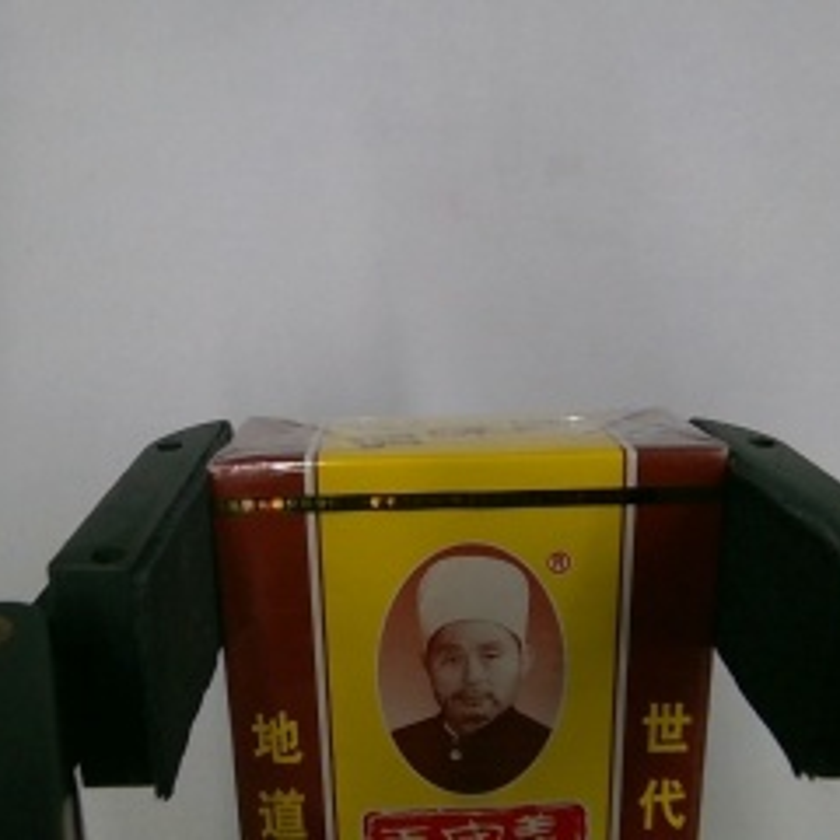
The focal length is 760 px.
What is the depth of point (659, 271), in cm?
17.8
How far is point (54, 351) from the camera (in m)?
0.152
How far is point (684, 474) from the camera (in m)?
0.083
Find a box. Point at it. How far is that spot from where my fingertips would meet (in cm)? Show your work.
Where the fingertips would meet: pixel (454, 464), depth ≈ 11.2 cm
Box: pixel (470, 554), depth ≈ 8.4 cm
Forward = object depth - fingertip depth = 8.4 - 11.2 = -2.8 cm
Right of the fingertips ≈ 0.0 cm
Down from the fingertips ≈ 0.8 cm
Distance = sqrt(forward^2 + right^2 + down^2) = sqrt((-2.8)^2 + 0.0^2 + 0.8^2) = 2.9 cm
